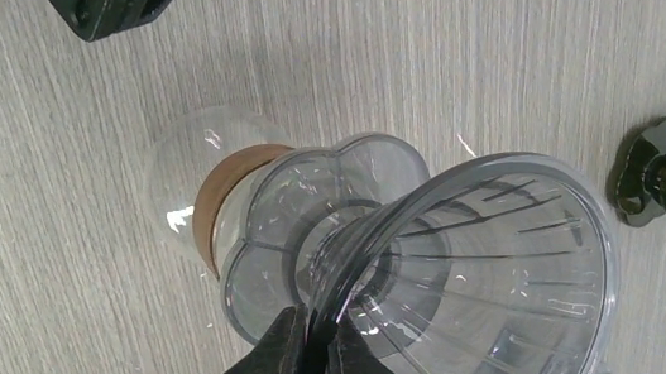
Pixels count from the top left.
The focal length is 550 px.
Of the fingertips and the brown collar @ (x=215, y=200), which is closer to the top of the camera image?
The brown collar @ (x=215, y=200)
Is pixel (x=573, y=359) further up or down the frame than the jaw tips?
Down
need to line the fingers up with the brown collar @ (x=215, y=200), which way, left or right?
Left
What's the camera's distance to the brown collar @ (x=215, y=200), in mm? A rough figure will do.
231 mm
